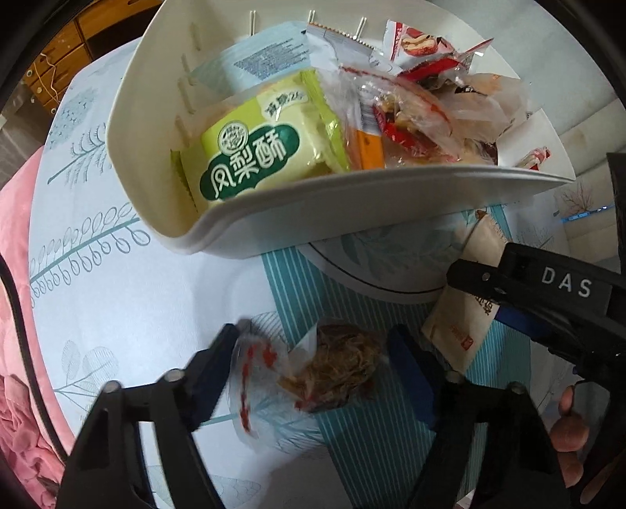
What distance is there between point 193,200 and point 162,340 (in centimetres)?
8.0

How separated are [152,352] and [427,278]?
177mm

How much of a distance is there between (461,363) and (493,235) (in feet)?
0.334

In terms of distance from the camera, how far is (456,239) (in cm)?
15.8

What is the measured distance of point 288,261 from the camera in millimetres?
132

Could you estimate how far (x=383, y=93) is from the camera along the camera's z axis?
0.300 ft

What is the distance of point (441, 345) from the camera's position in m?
0.134

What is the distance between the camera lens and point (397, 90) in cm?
8.9

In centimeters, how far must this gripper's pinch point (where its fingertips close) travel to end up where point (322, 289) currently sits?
2.2

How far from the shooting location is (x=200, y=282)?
121mm

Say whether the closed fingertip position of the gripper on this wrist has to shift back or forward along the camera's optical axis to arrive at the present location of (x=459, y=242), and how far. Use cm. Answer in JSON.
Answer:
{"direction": "forward", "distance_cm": 2.8}

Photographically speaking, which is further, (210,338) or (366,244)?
(366,244)

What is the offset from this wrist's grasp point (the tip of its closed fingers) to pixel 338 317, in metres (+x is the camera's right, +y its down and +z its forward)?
(0.015, -0.005, 0.002)

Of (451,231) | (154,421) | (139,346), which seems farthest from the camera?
(451,231)

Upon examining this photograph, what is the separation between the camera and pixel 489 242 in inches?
5.87

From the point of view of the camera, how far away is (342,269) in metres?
0.137

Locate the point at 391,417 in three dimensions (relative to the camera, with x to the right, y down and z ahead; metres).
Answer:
(0.052, 0.099, 0.128)

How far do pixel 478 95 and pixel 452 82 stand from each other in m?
0.018

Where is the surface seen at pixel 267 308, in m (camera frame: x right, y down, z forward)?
(-0.024, 0.023, 0.126)

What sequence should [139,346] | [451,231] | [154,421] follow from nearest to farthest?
[154,421], [139,346], [451,231]

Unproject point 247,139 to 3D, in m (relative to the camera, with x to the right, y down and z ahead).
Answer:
(-0.023, -0.045, 0.077)

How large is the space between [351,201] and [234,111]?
59 millimetres

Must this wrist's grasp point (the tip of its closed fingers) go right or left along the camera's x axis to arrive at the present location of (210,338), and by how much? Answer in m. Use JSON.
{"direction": "left", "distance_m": 0.054}

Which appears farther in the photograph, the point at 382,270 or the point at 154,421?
the point at 382,270

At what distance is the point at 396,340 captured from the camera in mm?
102

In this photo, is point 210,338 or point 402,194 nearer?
point 402,194

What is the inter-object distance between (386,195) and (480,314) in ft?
0.437
